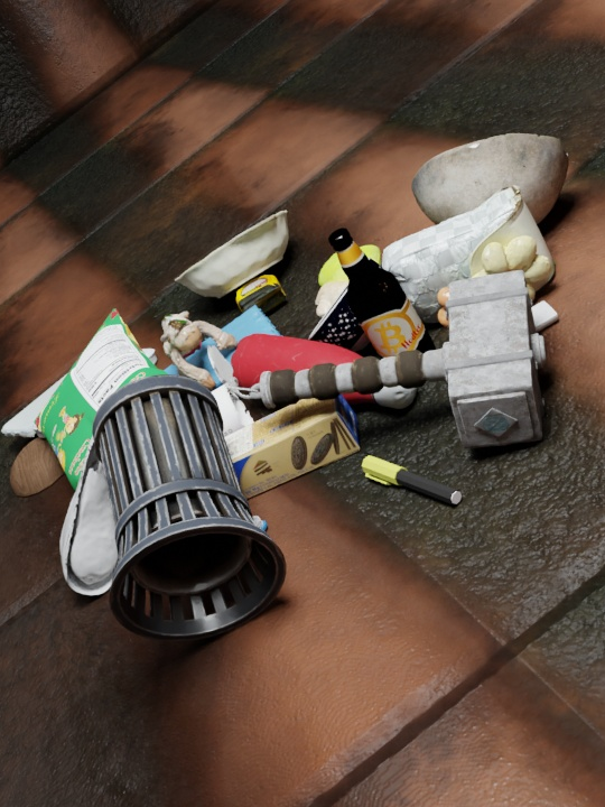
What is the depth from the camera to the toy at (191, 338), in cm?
129.8
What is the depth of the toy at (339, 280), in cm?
132.9
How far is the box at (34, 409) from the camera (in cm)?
152.4
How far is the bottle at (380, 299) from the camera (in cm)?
111.6
